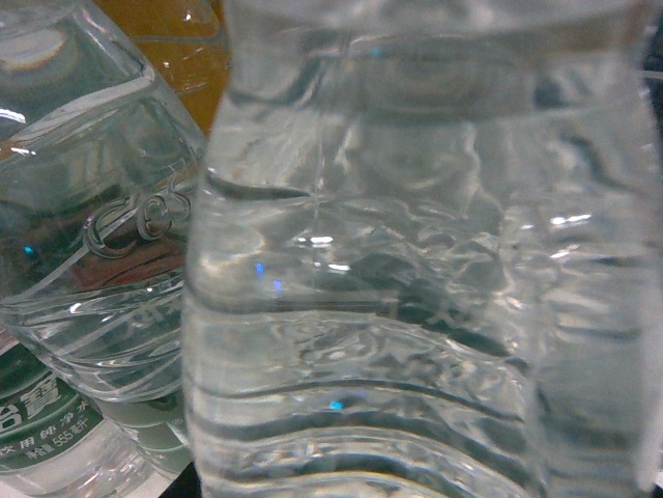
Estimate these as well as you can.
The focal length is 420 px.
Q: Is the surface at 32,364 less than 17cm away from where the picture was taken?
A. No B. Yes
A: B. Yes
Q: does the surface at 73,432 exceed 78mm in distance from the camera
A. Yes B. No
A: A. Yes
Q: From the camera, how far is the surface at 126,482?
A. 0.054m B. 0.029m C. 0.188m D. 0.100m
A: C. 0.188m
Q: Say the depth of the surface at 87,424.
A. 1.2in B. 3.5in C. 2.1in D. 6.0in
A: D. 6.0in
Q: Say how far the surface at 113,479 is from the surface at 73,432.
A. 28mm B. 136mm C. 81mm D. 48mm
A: D. 48mm
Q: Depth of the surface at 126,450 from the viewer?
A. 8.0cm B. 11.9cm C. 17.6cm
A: C. 17.6cm
